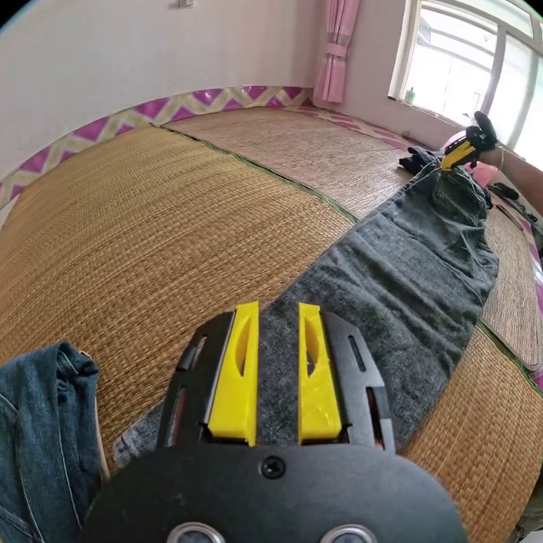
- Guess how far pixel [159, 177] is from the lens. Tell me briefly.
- The distance from the camera to pixel [159, 177] is 63.9 centimeters.
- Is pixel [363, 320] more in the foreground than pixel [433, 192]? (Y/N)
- Y
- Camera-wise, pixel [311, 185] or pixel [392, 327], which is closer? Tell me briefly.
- Of pixel [392, 327] and pixel [311, 185], the one nearer the lens is pixel [392, 327].
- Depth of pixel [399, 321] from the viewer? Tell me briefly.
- Along the camera's viewing axis, pixel [399, 321] is 29.5 centimeters out.
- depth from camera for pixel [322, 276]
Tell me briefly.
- In this image, the depth of pixel [322, 276] is roughly 34.2 centimeters.
